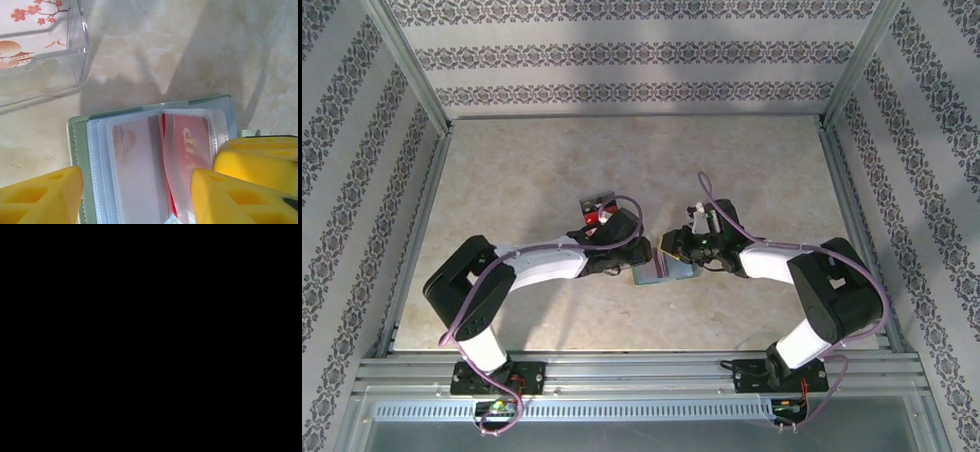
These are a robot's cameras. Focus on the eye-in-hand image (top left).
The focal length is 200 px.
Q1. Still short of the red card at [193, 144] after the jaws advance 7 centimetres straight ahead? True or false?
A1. false

